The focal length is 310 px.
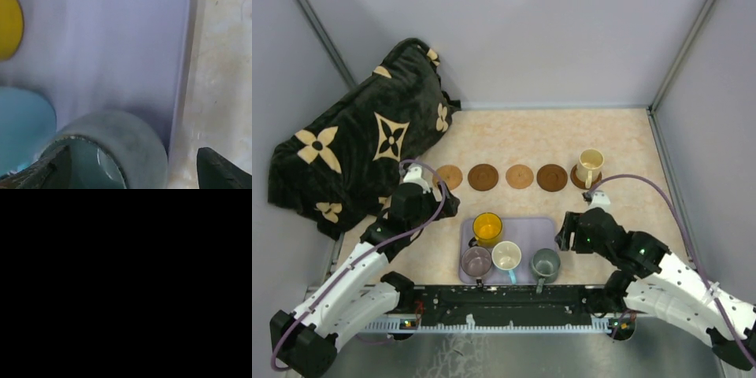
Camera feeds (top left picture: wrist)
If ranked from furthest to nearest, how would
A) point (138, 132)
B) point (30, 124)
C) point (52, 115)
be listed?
point (52, 115)
point (30, 124)
point (138, 132)

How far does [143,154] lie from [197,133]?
0.225ft

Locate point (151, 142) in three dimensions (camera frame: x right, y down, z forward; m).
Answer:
(0.020, 0.037, 0.234)

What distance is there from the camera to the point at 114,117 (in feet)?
0.782

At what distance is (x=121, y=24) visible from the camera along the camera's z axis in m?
0.281

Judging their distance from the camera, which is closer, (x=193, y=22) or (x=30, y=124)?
(x=193, y=22)

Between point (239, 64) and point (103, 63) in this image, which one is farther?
point (103, 63)

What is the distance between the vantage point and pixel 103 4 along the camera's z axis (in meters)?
0.286

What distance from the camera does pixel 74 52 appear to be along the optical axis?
0.304 metres

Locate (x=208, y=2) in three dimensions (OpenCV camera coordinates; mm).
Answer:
(68, -75, 250)

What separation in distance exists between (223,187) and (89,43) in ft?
0.726

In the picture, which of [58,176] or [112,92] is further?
[112,92]

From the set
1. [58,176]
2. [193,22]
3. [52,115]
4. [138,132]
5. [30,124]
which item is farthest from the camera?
[52,115]

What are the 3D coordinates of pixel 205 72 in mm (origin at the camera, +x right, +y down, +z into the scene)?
(68, -19, 256)

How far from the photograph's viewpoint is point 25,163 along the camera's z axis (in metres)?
0.290

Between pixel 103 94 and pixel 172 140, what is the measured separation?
80 millimetres

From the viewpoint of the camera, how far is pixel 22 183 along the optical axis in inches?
3.75

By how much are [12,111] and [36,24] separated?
0.337 ft

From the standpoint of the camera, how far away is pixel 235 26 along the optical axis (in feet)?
0.799

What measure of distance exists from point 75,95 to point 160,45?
0.101 meters

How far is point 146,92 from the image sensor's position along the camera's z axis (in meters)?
0.277

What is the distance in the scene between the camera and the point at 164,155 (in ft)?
0.807

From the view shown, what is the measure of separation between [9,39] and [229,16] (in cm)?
20.9
